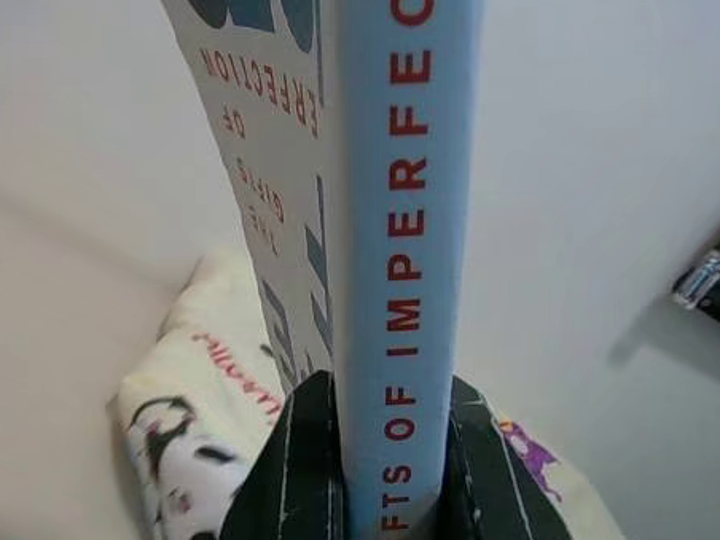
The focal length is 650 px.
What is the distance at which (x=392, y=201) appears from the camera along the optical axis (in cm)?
6.2

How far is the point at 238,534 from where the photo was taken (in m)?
0.066

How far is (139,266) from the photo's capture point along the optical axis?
0.852 m

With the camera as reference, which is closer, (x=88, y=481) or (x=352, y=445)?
(x=352, y=445)

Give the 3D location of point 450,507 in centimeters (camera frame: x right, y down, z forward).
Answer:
(1.0, 2.8, 7.4)

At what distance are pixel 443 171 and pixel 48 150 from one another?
870mm

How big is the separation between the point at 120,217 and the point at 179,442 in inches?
17.88

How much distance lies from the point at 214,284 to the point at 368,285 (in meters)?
0.821

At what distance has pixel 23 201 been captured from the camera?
32.57 inches

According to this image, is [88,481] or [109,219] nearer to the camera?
[88,481]

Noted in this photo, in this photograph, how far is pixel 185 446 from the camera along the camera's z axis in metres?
0.461

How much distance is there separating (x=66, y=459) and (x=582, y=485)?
780 mm

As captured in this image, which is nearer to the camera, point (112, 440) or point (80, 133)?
point (112, 440)

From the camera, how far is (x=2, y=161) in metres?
0.819

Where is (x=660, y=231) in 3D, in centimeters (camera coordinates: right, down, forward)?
(43.4, -5.5, 95.4)

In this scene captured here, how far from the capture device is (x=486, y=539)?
0.066m

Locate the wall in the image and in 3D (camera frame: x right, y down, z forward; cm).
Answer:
(16, 117), at (-43.4, -19.3, 81.2)

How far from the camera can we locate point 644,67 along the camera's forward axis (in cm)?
89.7
